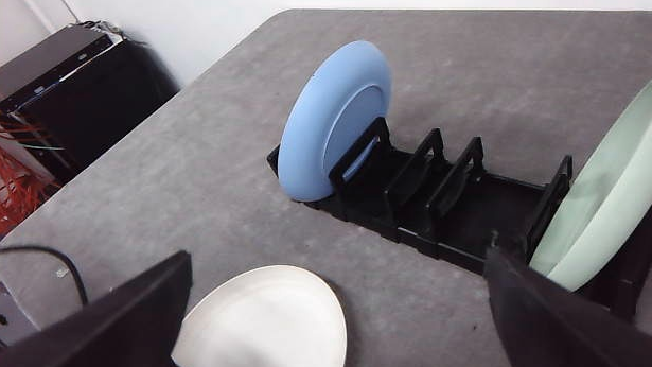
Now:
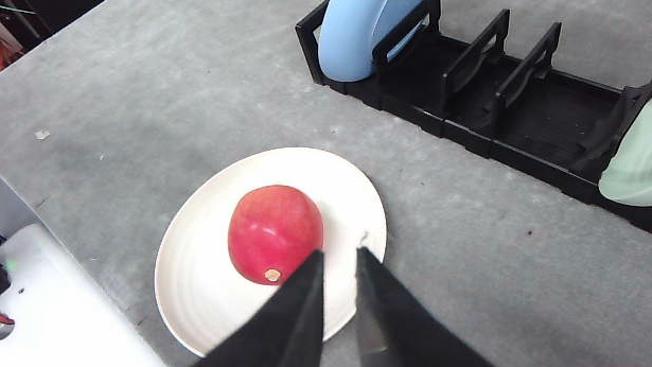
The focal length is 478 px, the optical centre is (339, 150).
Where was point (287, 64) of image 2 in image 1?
[269, 185]
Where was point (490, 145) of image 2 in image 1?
[436, 248]
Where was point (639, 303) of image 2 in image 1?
out of view
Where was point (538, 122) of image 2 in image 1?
[478, 221]
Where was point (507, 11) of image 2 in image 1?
[436, 130]
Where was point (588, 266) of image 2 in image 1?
hidden
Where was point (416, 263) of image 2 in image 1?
[377, 366]
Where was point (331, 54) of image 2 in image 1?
[291, 184]
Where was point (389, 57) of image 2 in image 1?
[346, 177]
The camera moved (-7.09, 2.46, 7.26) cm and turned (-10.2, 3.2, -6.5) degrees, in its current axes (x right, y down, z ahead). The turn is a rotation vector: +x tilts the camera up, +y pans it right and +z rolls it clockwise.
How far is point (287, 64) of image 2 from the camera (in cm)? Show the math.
Match in image 1: (269, 185)
Lens distortion: small
Corrected for the turn = (269, 185) rotated by (10.2, -3.2, 6.5) degrees = (242, 90)
Parallax in x = 242 - 287 = -45 px
Pixels from centre = 242 - 339 = -97 px
Depth = (focal length * move right - pixels from centre * move ahead) / parallax = (478 * (-7.09) - (-97) * 7.26) / (-45) = (-3389.02 - (-704.22)) / (-45) = -2684.8 / (-45) = 59.7 cm
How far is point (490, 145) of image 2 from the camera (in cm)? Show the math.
Match in image 1: (436, 248)
Lens distortion: small
Corrected for the turn = (436, 248) rotated by (10.2, -3.2, 6.5) degrees = (400, 170)
Parallax in x = 400 - 490 = -90 px
Pixels from centre = 400 - 339 = 61 px
Depth = (focal length * move right - pixels from centre * move ahead) / parallax = (478 * (-7.09) - 61 * 7.26) / (-90) = (-3389.02 - 442.86) / (-90) = -3831.88 / (-90) = 42.6 cm
